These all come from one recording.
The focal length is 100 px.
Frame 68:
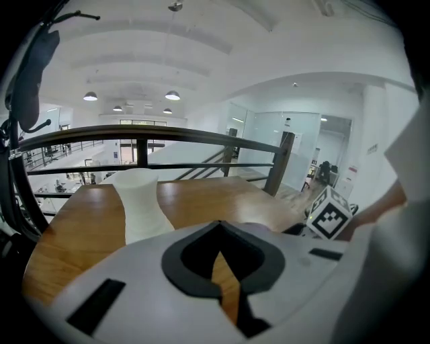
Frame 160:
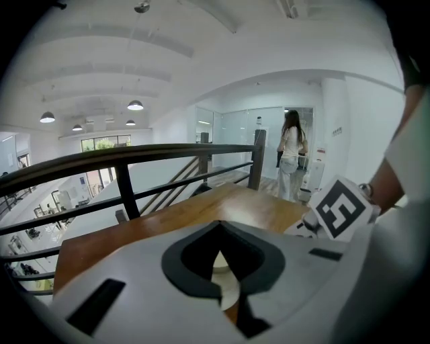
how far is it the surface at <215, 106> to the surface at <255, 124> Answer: 1.74 meters
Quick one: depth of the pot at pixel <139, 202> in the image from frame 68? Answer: 0.11 meters
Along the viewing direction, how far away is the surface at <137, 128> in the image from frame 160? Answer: 4.33 meters
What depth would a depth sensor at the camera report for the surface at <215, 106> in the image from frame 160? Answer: 3.60 meters
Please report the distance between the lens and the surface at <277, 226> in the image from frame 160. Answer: 0.33 meters
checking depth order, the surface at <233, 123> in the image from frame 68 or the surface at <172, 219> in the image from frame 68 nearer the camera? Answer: The surface at <172, 219> in the image from frame 68
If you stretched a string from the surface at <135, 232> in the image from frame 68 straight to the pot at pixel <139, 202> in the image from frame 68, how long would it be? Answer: 0.05 meters
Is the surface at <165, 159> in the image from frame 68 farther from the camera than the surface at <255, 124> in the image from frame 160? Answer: No
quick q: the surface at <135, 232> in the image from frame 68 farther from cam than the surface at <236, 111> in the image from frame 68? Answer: No
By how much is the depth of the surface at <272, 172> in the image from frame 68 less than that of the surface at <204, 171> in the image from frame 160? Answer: 1.27 meters
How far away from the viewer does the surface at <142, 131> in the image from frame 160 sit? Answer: 4.60 meters
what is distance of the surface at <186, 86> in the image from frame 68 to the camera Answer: 3.63 meters
